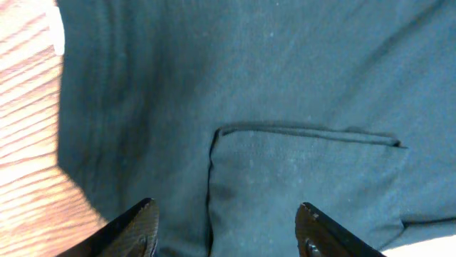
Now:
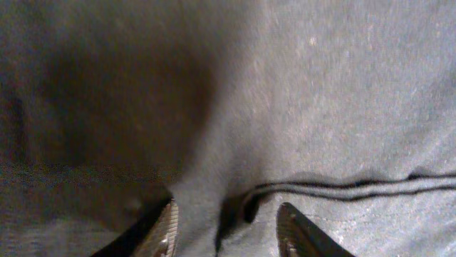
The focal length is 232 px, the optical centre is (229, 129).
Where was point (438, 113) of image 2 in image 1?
[358, 85]
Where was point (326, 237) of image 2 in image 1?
on the gripper
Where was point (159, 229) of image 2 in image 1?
on the gripper
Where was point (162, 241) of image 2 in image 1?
on the gripper
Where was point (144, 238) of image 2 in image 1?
on the gripper
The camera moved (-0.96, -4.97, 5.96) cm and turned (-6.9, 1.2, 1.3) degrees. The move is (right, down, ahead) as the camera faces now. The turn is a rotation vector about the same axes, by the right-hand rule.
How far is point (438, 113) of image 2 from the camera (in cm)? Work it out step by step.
Match in image 1: (358, 85)
Lens distortion: small
With the camera's turn undone = (358, 85) rotated by (6.9, -1.2, -1.3) degrees = (354, 53)
Disparity in x = 354 - 438 = -84 px
Pixels from centre = 354 - 229 = 125 px
Depth = (focal length * move right - pixels from centre * move ahead) / disparity = (232 * (-0.96) - 125 * 5.96) / (-84) = (-222.72 - 745) / (-84) = -967.72 / (-84) = 11.5 cm
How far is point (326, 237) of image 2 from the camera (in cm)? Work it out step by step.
Match in image 1: it moves with the camera, so can't triangulate
Estimated depth ~ 6.4 cm
